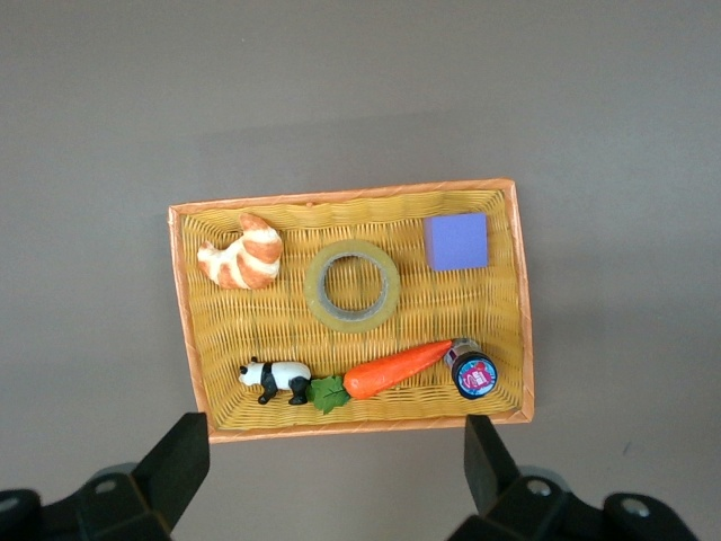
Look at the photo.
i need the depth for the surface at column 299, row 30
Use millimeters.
Roughly 534 mm.
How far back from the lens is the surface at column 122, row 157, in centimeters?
Roughly 55.1 cm.
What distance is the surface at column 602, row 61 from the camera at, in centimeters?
Roughly 53.2 cm.
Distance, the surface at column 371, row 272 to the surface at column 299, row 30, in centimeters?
Roughly 31.1 cm.
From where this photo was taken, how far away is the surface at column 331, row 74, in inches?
Roughly 21.2 in.
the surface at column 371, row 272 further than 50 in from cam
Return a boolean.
False
